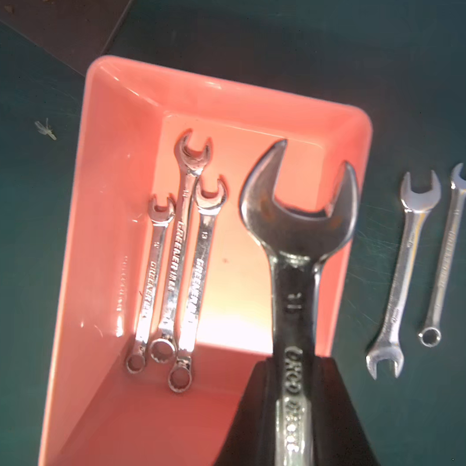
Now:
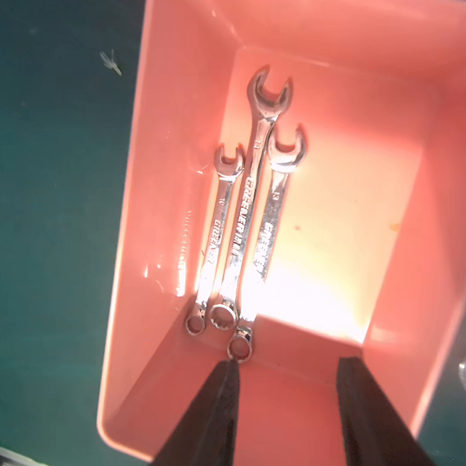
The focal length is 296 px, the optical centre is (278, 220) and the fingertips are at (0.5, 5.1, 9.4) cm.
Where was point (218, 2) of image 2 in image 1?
[145, 91]
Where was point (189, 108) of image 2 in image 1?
[123, 168]
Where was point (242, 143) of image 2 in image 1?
[172, 193]
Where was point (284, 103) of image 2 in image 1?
[207, 158]
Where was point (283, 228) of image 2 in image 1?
[213, 262]
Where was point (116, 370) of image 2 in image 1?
[57, 418]
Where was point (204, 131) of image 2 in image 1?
[137, 186]
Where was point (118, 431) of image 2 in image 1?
out of view
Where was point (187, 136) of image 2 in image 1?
[122, 192]
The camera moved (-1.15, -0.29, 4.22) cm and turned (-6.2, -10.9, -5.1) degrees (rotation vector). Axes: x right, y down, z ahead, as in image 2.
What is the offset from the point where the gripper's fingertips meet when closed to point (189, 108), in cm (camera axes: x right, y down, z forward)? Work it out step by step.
In image 1: (123, 168)
Lens distortion: small, but non-square pixels can throw off triangulation
Depth by eye ≈ 16.4 cm
Right of the camera ≈ -5.0 cm
Down from the camera ≈ -5.8 cm
From the fingertips = (right, down, depth) - fingertips = (-5.0, -5.8, 16.4) - (0.5, 5.1, 9.4) = (-5.5, -10.9, 7.0) cm
Between the fingers? no
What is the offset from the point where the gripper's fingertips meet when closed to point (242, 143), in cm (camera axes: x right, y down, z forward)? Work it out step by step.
In image 1: (172, 193)
Lens distortion: small, but non-square pixels can throw off triangulation
Depth by eye ≈ 20.9 cm
Right of the camera ≈ -2.6 cm
Down from the camera ≈ -5.1 cm
From the fingertips = (right, down, depth) - fingertips = (-2.6, -5.1, 20.9) - (0.5, 5.1, 9.4) = (-3.1, -10.2, 11.5) cm
Between the fingers? no
